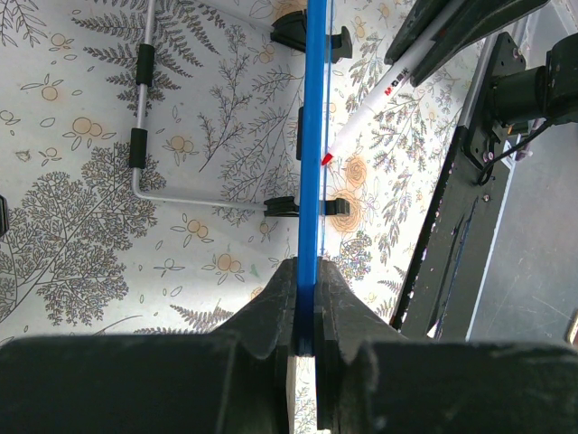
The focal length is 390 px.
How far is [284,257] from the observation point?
0.333 metres

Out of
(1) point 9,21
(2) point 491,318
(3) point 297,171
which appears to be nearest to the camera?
(1) point 9,21

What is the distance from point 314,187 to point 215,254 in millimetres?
198

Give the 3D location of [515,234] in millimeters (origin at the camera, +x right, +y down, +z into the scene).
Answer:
(327, 25, 535)

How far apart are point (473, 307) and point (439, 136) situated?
0.222 meters

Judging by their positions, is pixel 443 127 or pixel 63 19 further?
pixel 443 127

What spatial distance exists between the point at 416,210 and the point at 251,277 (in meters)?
0.212

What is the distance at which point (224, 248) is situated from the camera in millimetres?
305

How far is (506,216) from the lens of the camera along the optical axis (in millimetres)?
521

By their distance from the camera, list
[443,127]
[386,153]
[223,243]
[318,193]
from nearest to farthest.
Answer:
[318,193] → [223,243] → [386,153] → [443,127]

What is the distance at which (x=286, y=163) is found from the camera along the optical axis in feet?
1.099

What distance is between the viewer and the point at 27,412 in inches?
1.28

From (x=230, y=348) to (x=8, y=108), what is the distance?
0.262 m

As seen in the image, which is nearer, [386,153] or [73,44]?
[73,44]

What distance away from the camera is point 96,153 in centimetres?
25.9

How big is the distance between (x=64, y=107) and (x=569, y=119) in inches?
19.45

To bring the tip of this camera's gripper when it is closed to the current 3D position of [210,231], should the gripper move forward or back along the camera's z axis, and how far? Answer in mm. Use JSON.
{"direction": "forward", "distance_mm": 150}

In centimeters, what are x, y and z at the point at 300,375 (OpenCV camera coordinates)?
(0.3, 4.5, 11.0)

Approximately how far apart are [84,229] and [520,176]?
556 mm

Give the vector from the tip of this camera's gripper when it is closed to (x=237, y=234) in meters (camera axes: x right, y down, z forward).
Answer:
(-0.049, -0.006, 0.161)

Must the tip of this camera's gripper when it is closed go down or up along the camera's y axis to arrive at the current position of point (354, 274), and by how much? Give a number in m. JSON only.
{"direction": "down", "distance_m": 0.036}

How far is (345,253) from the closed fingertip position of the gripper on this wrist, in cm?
22.6

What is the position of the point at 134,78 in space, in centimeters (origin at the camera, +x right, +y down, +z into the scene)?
(-10.5, -9.4, 27.1)

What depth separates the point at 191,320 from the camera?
0.290 m

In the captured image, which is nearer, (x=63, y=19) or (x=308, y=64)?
(x=308, y=64)

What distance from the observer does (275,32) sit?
32.1 centimetres

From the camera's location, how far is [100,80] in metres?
0.261
